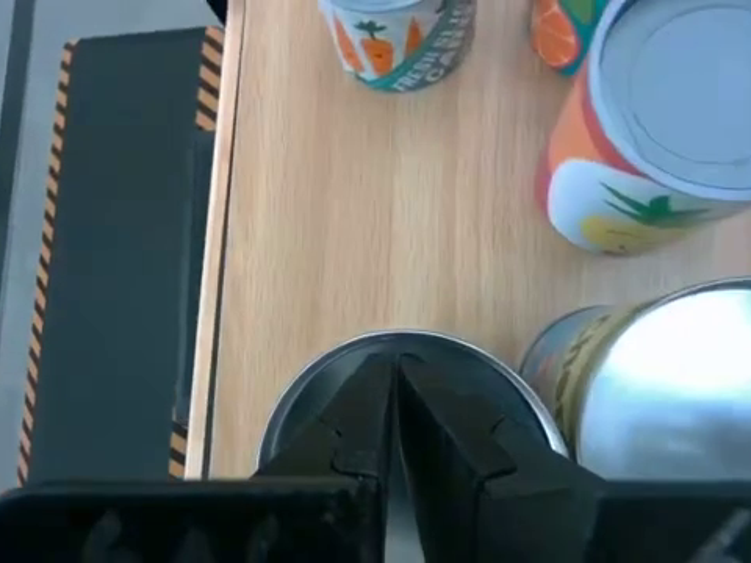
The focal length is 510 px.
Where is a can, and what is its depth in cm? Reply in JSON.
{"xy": [399, 38], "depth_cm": 17.9}
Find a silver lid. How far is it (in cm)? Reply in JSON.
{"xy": [712, 404], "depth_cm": 9.7}
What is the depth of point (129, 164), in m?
1.267
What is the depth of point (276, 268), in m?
0.219
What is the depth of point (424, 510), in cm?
8.1
